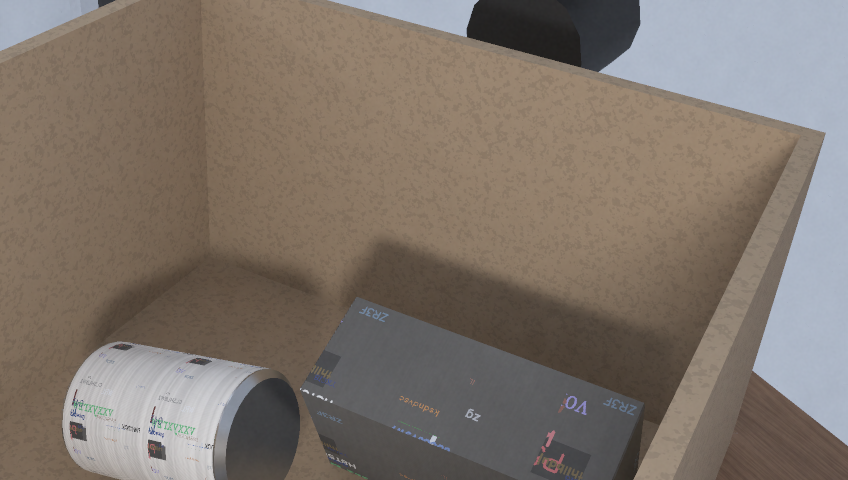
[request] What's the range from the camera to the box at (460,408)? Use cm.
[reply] 55.6 centimeters
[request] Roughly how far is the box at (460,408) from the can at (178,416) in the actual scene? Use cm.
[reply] 14.2 centimeters
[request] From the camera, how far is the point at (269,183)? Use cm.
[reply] 75.1 centimeters
